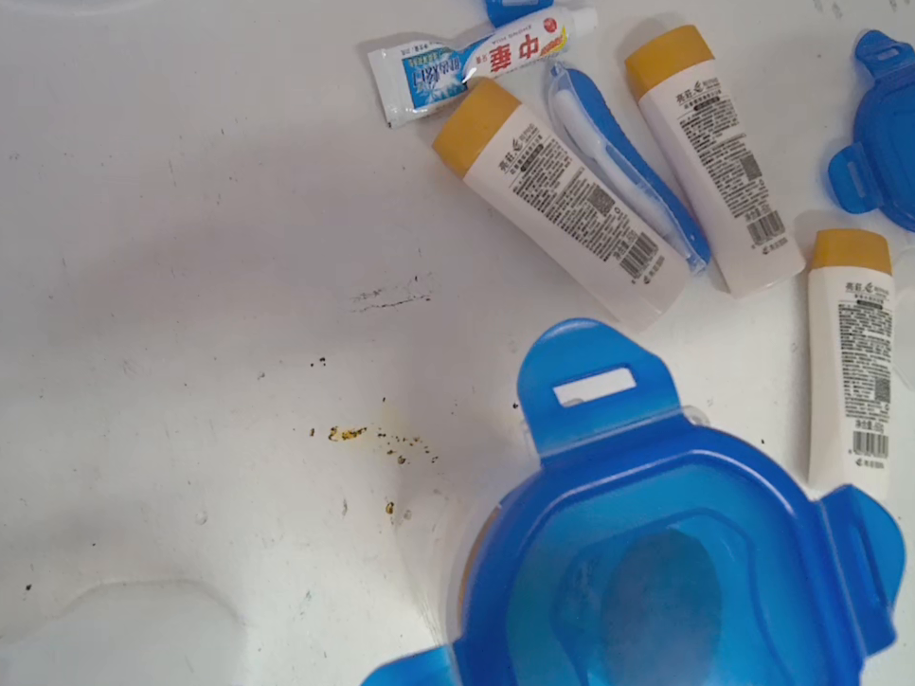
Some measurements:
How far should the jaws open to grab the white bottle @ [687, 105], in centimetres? 3.4 centimetres
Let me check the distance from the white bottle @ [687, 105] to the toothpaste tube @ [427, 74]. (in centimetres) 11.9 centimetres
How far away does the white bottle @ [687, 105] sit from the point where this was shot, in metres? 0.292 metres
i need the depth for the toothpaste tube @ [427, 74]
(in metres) 0.274 metres
